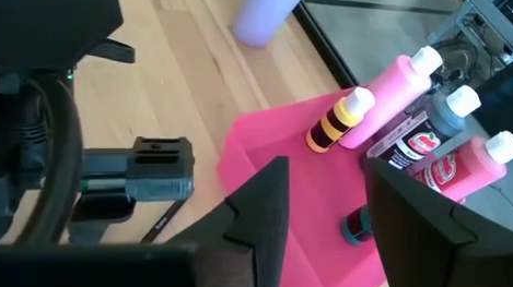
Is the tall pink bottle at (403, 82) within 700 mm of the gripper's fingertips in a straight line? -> yes
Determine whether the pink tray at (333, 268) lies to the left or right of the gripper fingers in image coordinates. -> right
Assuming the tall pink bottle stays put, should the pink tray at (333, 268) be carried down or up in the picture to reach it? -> up
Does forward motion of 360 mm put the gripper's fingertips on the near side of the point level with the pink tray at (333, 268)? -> no
